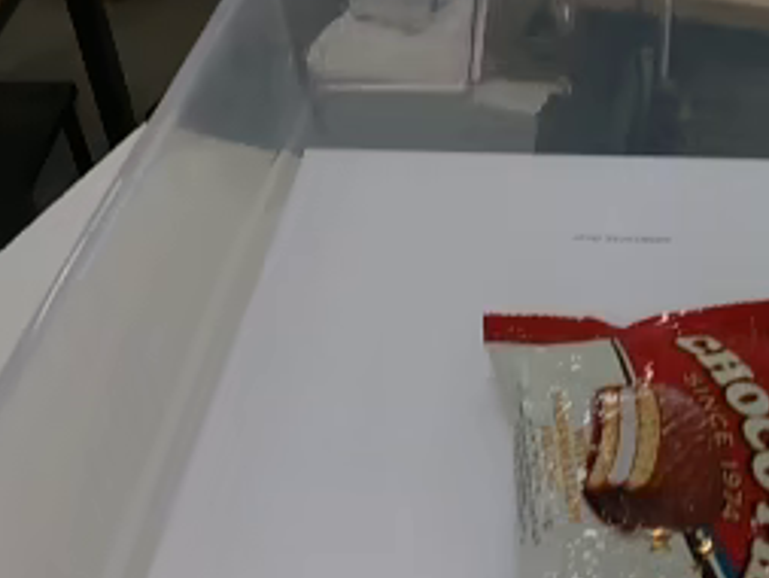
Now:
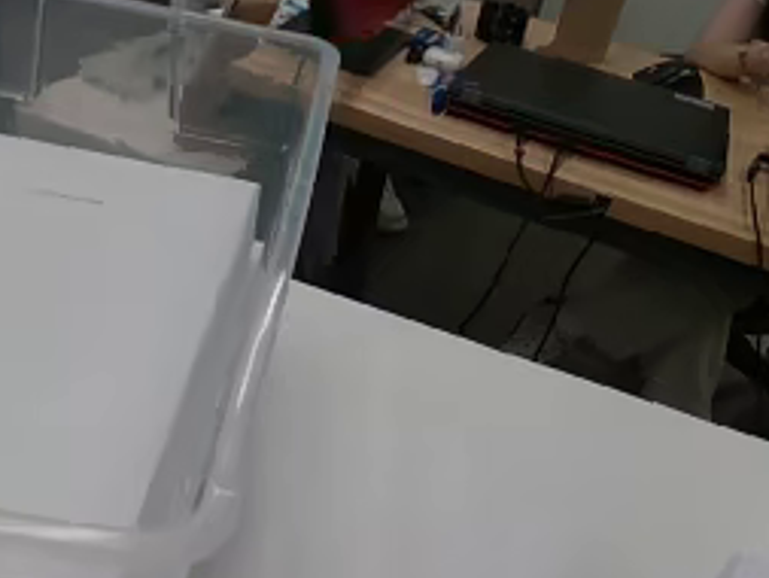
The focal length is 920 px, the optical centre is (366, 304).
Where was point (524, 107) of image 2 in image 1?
out of view
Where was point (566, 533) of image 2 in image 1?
out of view
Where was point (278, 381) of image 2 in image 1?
out of view
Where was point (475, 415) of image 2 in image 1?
out of view
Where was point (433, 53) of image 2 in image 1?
out of view
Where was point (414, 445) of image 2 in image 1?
out of view
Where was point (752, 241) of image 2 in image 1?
out of view
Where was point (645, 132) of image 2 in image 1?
out of view
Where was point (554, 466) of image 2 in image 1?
out of view
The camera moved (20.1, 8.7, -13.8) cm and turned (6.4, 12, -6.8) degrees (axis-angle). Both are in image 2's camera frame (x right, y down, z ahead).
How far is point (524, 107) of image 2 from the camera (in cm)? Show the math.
In image 1: out of view, so can't triangulate
Estimated depth ≈ 118.7 cm
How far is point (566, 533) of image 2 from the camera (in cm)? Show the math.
In image 1: out of view, so can't triangulate
Estimated depth ≈ 54.5 cm
